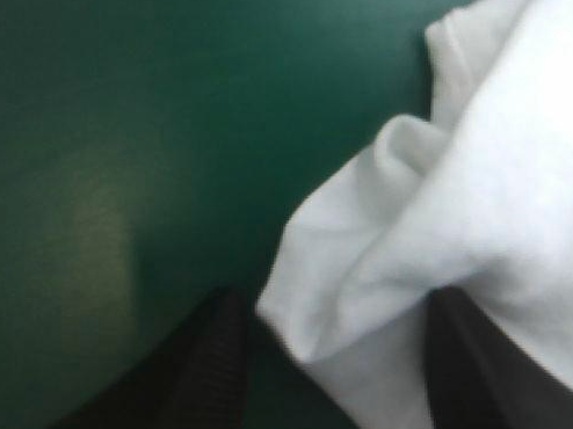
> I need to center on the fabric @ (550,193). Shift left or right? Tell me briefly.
The lateral correction needed for the fabric @ (550,193) is to the right.
